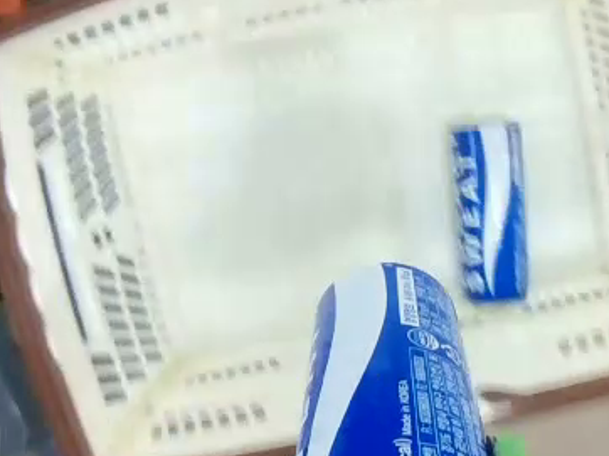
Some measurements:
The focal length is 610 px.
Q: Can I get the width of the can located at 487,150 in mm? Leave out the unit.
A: 51
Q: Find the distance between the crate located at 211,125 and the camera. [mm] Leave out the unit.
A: 444
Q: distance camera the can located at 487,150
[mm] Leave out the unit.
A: 445
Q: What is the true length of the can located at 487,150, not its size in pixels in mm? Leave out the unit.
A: 135
